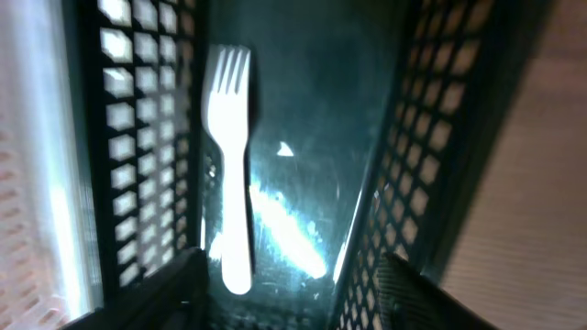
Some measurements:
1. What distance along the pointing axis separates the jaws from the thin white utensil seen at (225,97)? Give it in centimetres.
9.2
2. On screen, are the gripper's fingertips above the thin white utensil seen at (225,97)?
no
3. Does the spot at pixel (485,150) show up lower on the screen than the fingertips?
no
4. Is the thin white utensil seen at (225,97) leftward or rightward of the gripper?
left
